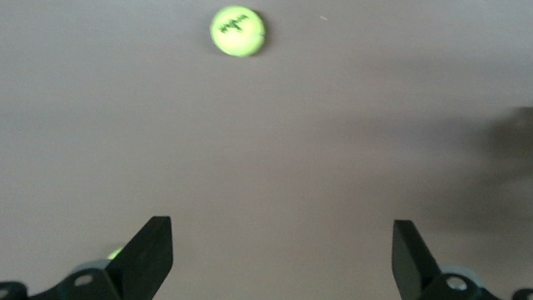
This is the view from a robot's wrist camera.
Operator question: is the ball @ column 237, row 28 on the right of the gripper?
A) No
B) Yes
A
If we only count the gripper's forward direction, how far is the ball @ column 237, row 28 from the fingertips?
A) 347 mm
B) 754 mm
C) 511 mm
A
